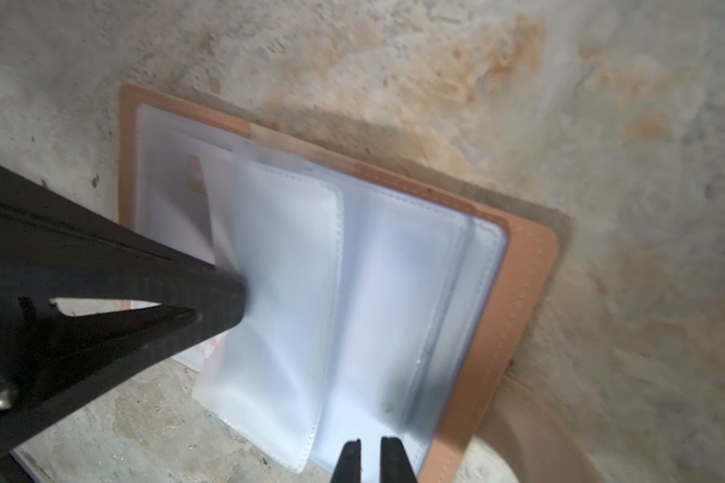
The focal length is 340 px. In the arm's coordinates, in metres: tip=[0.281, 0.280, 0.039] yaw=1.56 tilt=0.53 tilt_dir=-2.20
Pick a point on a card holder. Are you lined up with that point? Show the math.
Card holder: pixel (527, 264)
Spot straight below the gripper: (392, 420)
Error right in the image: about 0.036 m
Error up in the image: about 0.051 m
Image right, in the arm's axes = (cos(yaw), sin(yaw)) = (cos(1.56), sin(1.56)) = (0.011, 1.000)
Image up, in the arm's axes = (-sin(yaw), cos(yaw)) = (-1.000, 0.011)
Move = error right * image right + error up * image up = 0.036 * (0.011, 1.000) + 0.051 * (-1.000, 0.011) = (-0.051, 0.037) m
New position = tip + move = (0.281, 0.280) + (-0.051, 0.037) = (0.230, 0.317) m
Length of the move = sqrt((-0.051)^2 + 0.037^2) = 0.063 m
Lined up (within 0.02 m)? 0.063 >= 0.02, so no
